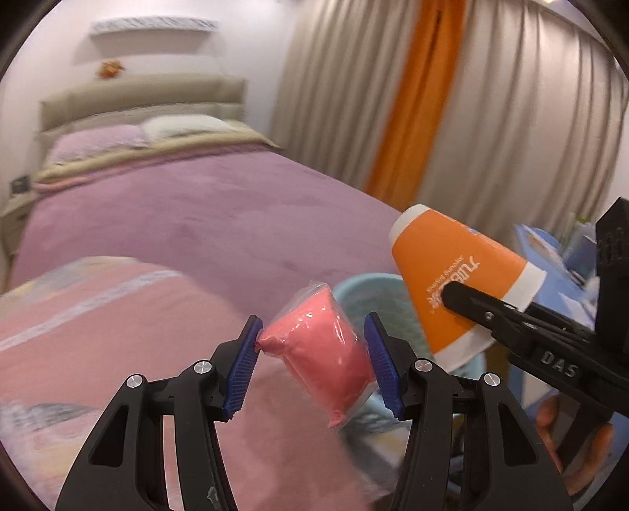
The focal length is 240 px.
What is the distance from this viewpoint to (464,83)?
3.493 ft

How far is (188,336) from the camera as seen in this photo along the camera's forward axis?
0.215m

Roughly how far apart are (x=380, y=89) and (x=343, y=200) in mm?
1107

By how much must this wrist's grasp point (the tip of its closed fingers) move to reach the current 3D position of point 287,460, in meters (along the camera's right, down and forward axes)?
(-0.023, 0.129, 0.017)

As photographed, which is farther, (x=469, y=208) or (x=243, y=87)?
(x=243, y=87)

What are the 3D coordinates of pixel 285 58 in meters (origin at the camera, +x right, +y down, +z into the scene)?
(-0.318, -2.121, 1.885)

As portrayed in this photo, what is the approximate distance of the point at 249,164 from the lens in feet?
4.422

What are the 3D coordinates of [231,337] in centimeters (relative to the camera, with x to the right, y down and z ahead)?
(-8.5, 7.8, 22.9)

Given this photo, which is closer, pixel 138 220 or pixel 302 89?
pixel 138 220

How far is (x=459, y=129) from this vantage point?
1.233m

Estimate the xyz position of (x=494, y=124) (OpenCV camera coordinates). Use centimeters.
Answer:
(115.5, -87.7, 105.2)

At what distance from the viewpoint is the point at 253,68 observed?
181.2cm

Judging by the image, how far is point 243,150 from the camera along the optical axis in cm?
156.3

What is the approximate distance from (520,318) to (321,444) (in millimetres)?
182

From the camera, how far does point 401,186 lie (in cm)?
165.8

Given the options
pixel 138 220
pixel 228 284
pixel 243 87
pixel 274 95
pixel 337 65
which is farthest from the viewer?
pixel 274 95

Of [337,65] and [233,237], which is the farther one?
[337,65]

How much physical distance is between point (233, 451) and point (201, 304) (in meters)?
0.164

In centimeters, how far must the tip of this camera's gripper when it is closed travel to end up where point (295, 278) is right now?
49.1

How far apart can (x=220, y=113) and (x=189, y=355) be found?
219.8cm

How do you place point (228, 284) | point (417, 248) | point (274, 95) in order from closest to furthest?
point (417, 248), point (228, 284), point (274, 95)

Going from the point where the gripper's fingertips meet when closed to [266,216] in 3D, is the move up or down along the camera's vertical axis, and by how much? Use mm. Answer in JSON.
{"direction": "up", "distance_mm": 192}

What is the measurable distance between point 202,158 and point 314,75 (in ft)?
4.397

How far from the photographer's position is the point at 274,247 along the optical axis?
27.85 inches

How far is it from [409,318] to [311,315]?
39.0 cm

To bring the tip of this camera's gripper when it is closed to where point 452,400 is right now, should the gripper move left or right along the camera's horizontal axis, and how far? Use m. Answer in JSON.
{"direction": "right", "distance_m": 0.043}

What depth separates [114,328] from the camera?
0.185 meters
